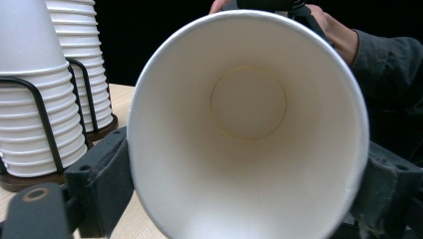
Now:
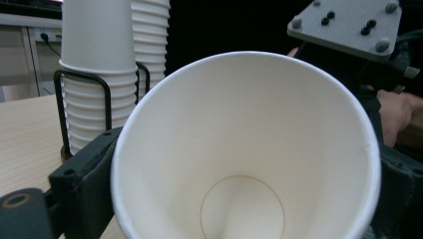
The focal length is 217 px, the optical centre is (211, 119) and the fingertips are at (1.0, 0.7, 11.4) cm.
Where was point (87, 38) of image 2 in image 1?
out of view
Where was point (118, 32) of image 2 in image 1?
[34, 27]
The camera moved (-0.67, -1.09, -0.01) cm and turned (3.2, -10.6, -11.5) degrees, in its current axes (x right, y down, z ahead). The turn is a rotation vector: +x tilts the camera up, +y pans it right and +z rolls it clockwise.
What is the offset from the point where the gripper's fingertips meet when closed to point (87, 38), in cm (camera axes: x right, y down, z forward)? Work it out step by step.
Same point in image 1: out of view, so can't triangulate
Depth ~ 23.1 cm
Right of the camera ~ -13.4 cm
Down from the camera ~ -8.8 cm
Offset = (right, down, depth) - fingertips = (-13.4, -8.8, 23.1) - (1.0, 0.7, 11.4) = (-14.4, -9.5, 11.7) cm
Would the fingertips close on that exact spot? no
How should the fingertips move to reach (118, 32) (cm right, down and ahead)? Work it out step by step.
Same point in image 1: (34, 27)
Lens distortion: small
Corrected for the turn = (34, 27) rotated by (-3.2, 10.6, 11.5) degrees = (112, 25)
Disparity in y = 25 - 32 = -7 px, too small to triangulate
Depth ~ 24.3 cm
Right of the camera ~ -10.5 cm
Down from the camera ~ -9.9 cm
Offset = (right, down, depth) - fingertips = (-10.5, -9.9, 24.3) - (1.0, 0.7, 11.4) = (-11.5, -10.6, 12.9) cm
Would the fingertips close on that exact spot? no
